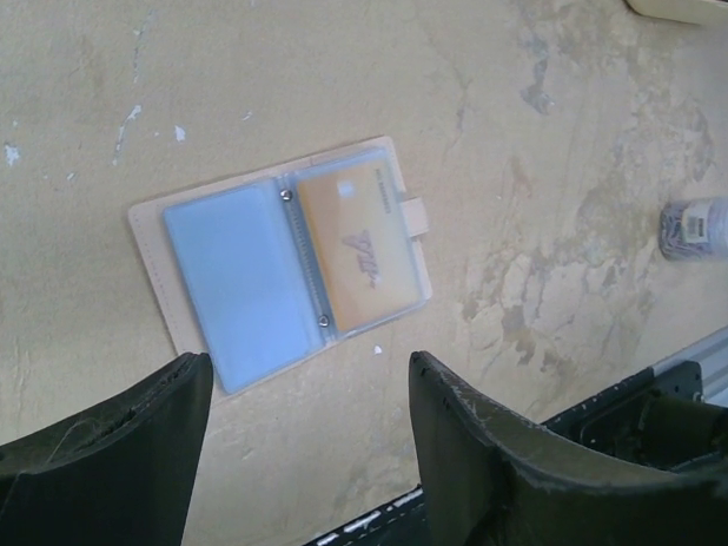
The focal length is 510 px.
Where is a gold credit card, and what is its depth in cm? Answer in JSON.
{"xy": [350, 199], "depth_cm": 27.4}
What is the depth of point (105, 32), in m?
0.22
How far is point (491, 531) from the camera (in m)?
0.07
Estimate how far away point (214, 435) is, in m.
0.26
